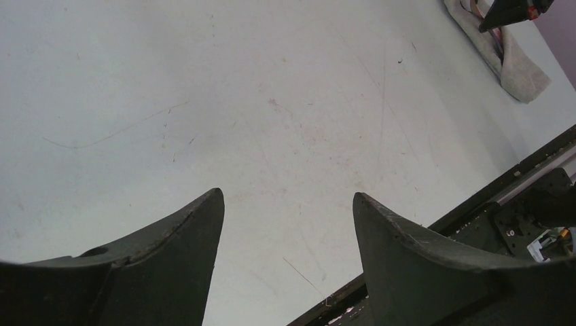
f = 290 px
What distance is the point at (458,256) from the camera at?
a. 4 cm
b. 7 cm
b.
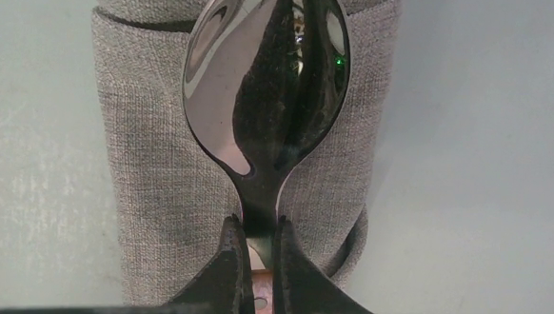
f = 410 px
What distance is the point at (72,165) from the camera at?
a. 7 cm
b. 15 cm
b.
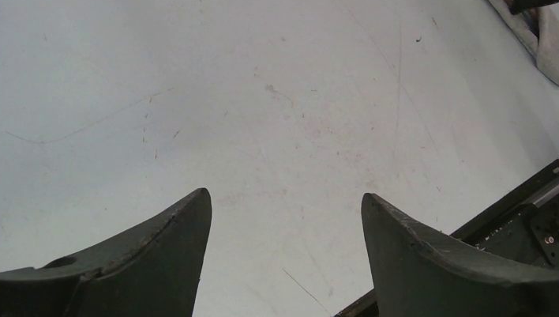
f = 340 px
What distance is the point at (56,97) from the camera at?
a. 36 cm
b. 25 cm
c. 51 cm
a.
